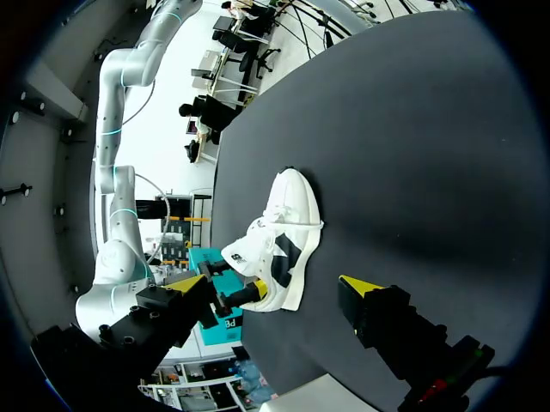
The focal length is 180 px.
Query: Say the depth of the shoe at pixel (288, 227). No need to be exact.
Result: around 1 ft
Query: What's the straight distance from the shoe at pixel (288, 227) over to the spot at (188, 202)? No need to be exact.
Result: around 9 ft
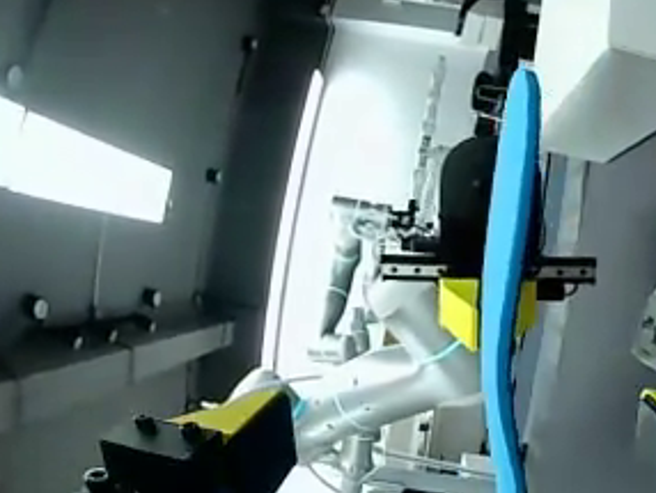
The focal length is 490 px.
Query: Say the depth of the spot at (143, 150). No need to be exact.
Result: around 12 ft
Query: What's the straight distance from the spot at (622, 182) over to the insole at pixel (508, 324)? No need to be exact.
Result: around 2 ft
